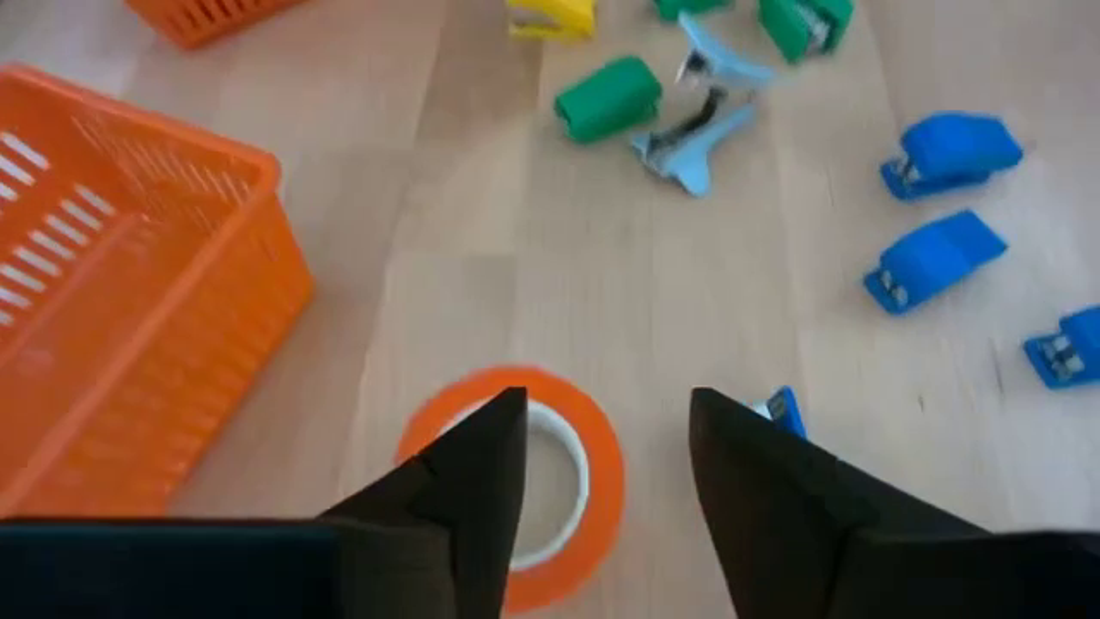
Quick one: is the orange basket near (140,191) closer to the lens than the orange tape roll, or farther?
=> farther
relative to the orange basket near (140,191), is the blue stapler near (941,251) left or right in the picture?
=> right
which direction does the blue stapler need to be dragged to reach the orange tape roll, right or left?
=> left
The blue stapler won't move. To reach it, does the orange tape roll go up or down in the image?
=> up
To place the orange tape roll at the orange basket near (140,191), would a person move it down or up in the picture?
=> up
